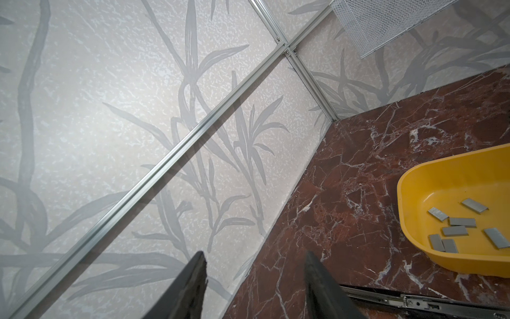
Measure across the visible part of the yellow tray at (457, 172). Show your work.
Actual span ≈ 16.8 cm
Edges: (453, 156), (453, 271)
Span in the image = 271 - 156 = 115 px
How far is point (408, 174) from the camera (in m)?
0.335
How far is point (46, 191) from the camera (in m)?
0.391
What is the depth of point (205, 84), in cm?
59.6
